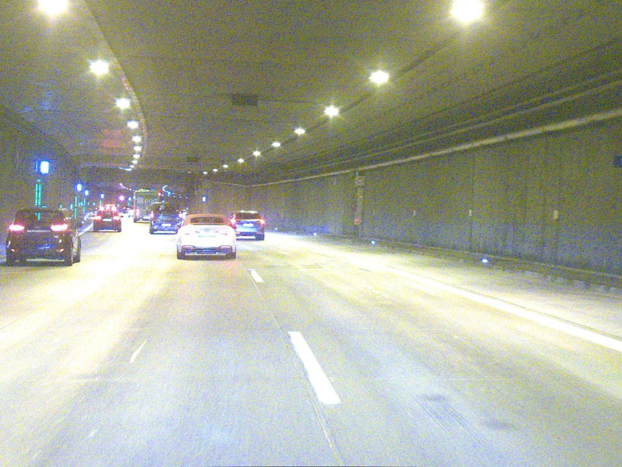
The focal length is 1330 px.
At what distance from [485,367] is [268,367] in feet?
6.82

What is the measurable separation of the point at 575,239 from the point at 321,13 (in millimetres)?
11027

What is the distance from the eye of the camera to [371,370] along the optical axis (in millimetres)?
12525

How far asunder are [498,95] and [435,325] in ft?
66.2

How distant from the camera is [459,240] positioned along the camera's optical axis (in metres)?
46.5

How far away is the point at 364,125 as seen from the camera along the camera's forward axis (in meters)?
54.4

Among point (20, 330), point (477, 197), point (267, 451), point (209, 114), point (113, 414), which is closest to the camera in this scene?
point (267, 451)

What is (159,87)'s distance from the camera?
40.9 meters

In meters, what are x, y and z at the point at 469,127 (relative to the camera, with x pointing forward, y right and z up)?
(43.62, 5.19, 3.43)

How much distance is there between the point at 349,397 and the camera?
10.8 metres

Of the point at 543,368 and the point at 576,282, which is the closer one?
the point at 543,368

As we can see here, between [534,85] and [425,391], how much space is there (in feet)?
82.7

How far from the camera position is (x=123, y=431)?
900 cm

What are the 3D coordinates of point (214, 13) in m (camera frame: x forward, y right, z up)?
(24.46, -1.78, 4.02)

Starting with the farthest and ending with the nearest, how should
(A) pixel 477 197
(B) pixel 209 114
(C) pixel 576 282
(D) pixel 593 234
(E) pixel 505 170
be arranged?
1. (B) pixel 209 114
2. (A) pixel 477 197
3. (E) pixel 505 170
4. (D) pixel 593 234
5. (C) pixel 576 282

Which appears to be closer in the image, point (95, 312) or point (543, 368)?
point (543, 368)

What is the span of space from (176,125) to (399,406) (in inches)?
2010

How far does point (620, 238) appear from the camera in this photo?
2847cm

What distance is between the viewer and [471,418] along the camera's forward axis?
31.7 ft

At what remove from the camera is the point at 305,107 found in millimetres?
46096

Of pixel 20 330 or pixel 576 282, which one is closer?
pixel 20 330

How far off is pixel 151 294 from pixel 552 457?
15344 mm

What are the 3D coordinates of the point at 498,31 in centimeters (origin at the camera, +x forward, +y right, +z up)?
(2509, 353, 377)
